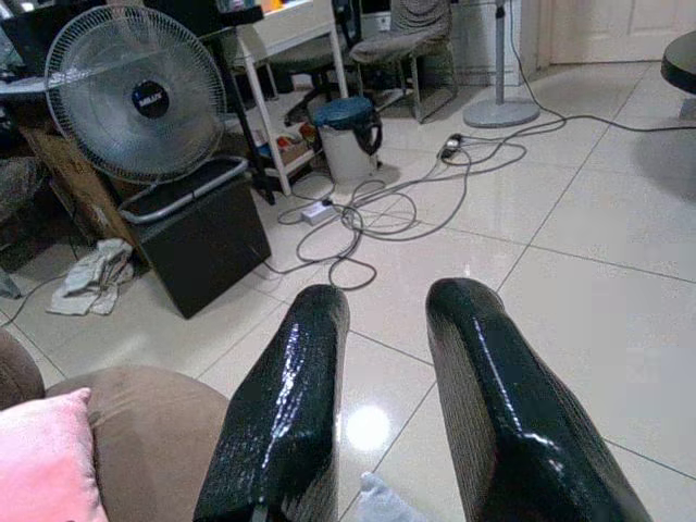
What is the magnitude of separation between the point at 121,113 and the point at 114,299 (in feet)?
2.134

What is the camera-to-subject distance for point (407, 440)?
36.14 inches

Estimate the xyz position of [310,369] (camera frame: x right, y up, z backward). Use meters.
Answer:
(-0.006, -0.017, -0.067)

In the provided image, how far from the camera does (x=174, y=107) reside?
123.8 cm

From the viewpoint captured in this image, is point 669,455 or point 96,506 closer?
point 96,506

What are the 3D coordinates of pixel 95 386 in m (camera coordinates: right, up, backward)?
(-0.399, -0.201, -0.704)

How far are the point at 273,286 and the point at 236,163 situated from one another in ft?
1.354

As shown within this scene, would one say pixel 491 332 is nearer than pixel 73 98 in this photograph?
Yes

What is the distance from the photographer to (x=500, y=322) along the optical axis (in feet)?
0.248

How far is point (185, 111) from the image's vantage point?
125.8 cm

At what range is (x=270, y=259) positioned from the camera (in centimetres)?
153.0

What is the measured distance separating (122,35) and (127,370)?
2.930 ft

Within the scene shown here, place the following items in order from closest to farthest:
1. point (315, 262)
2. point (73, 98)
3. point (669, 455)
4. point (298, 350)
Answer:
point (298, 350) → point (669, 455) → point (73, 98) → point (315, 262)

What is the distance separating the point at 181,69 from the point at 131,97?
0.525 feet

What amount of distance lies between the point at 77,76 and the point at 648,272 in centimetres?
153.0

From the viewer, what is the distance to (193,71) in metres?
1.251

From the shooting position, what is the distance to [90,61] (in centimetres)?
112.6

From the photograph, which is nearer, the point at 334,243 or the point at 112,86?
the point at 112,86

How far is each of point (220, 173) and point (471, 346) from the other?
4.564 ft

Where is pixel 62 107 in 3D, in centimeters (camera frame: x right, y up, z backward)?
(-71.5, 38.1, -112.1)

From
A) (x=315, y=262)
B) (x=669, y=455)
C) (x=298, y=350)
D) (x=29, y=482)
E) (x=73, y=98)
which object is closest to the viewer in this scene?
(x=298, y=350)

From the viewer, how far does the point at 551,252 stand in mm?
1274

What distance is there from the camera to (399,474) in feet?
2.848
